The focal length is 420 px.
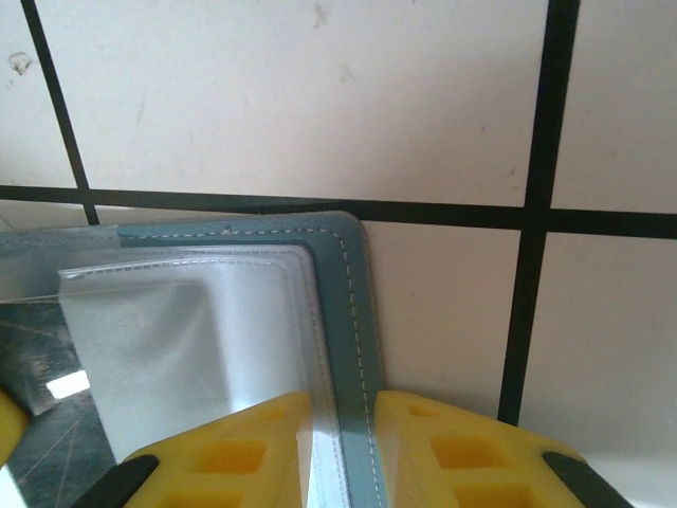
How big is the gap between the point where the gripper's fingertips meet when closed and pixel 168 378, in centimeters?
4.8

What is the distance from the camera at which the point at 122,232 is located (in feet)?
0.320

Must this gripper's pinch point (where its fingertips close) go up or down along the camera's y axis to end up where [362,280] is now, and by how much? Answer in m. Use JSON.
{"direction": "up", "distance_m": 0.030}

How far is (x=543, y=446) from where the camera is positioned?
6.4cm

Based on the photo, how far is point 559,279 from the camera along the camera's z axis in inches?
2.77

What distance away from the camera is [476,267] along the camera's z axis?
7.4 centimetres

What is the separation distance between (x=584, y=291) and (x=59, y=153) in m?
0.116

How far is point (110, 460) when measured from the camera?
127 millimetres

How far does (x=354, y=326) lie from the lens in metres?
0.085

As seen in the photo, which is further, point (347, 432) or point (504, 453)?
point (347, 432)

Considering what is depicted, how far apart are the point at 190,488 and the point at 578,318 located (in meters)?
0.067

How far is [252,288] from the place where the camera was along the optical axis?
0.292ft

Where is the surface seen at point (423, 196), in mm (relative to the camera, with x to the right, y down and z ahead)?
(15, -11, 73)

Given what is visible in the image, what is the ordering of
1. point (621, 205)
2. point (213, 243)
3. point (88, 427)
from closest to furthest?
1. point (621, 205)
2. point (213, 243)
3. point (88, 427)

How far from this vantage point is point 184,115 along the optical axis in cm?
8.3

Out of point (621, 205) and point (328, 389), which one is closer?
point (621, 205)

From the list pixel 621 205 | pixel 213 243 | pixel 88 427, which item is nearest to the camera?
pixel 621 205

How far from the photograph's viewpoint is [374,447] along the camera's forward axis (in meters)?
0.094

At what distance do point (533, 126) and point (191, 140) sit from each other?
0.207ft

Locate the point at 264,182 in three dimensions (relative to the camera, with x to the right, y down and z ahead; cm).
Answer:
(-1.4, -1.5, 8.2)

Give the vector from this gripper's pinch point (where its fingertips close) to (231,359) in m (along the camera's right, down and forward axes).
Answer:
(-0.027, -0.011, 0.005)

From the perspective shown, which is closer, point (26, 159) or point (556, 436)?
point (556, 436)

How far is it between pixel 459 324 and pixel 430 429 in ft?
0.067

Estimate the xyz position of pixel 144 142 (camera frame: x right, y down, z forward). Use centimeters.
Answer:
(-4.1, -2.5, 8.9)

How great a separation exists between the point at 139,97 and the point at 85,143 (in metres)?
0.021

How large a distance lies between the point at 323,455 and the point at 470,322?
0.050 meters

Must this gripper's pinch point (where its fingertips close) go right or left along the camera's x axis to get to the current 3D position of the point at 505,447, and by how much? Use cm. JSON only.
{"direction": "right", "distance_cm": 2.4}
